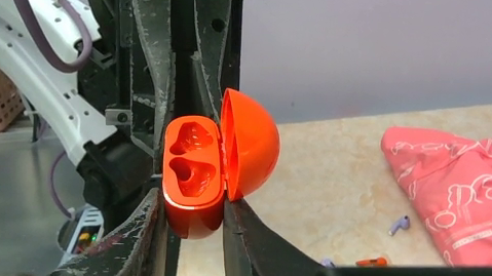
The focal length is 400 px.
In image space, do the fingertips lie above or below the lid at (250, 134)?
Below
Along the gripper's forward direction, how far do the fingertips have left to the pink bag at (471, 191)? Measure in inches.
6.0 inches
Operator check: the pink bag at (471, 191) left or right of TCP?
Right
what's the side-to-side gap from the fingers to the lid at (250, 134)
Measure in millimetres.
Right: 16 millimetres
